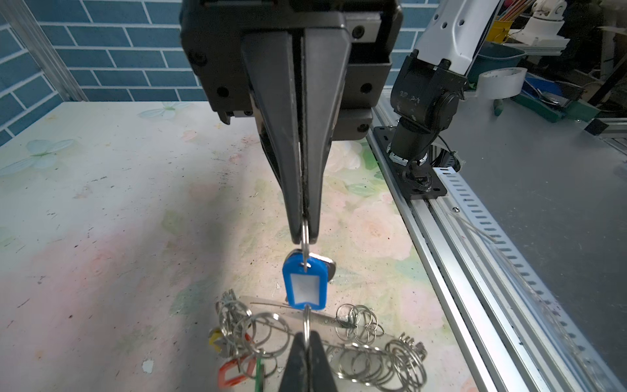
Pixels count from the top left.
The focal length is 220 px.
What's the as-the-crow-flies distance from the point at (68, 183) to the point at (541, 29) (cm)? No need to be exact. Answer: 156
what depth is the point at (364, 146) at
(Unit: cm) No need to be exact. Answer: 44
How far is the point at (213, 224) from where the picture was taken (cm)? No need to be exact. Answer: 31
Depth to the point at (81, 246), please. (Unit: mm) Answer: 285
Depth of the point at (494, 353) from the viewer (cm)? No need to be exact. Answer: 22
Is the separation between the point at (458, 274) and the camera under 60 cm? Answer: Yep
